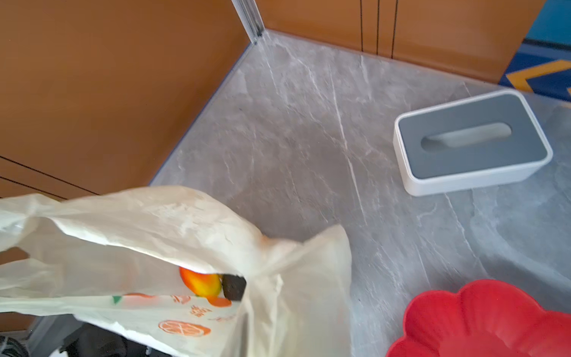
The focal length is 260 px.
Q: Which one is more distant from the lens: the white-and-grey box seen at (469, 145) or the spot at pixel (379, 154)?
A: The spot at pixel (379, 154).
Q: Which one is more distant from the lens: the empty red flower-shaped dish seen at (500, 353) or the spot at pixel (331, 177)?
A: The spot at pixel (331, 177).
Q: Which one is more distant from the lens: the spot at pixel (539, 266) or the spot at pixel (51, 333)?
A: The spot at pixel (51, 333).
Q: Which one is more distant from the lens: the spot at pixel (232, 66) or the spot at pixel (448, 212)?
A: The spot at pixel (232, 66).
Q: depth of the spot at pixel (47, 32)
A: 42.2 cm.
